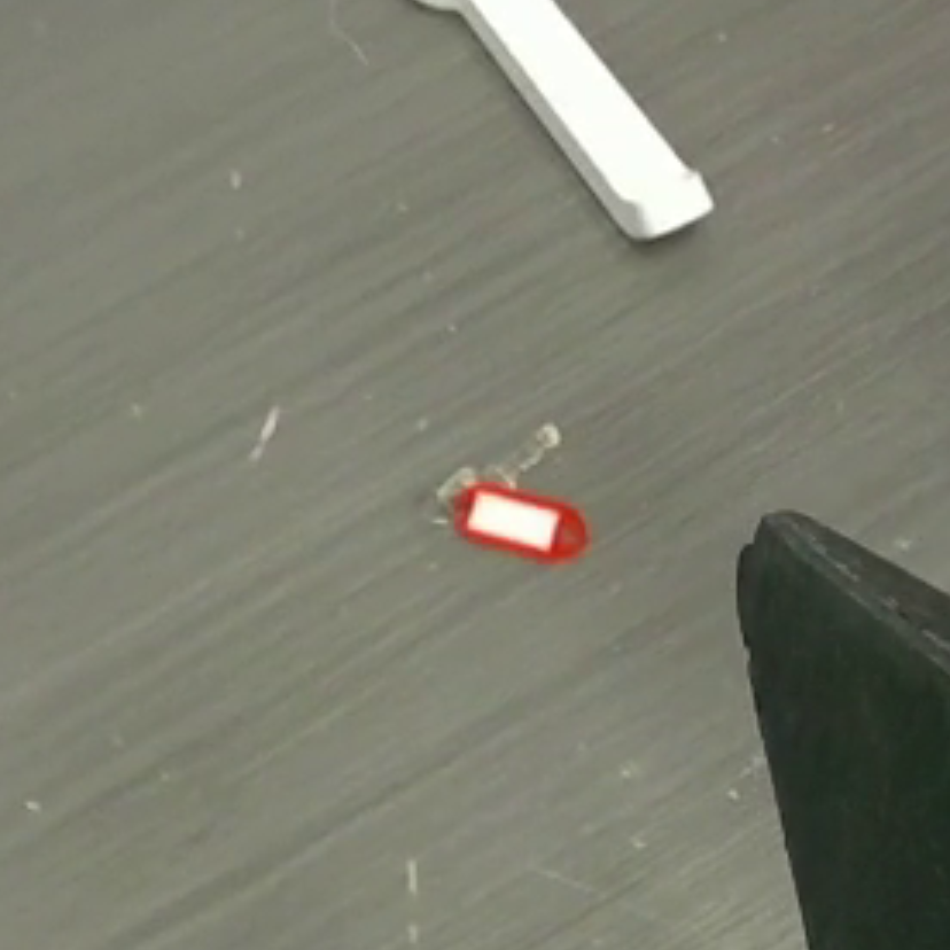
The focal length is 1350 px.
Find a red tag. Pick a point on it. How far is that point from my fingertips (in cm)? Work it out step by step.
Where the fingertips would meet: pixel (353, 532), depth ≈ 14.9 cm
Red tag: pixel (504, 518), depth ≈ 48.8 cm
Ahead = object depth − fingertip depth = 48.8 − 14.9 = 33.9 cm
Right of the fingertips ≈ 4.9 cm
Down from the fingertips ≈ 3.3 cm
Straight-line distance = √(ahead² + right² + down²) = √(33.9² + 4.9² + 3.3²) = 34.4 cm
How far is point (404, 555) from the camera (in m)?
0.49
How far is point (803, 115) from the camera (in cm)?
54.7
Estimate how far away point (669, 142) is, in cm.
55.3
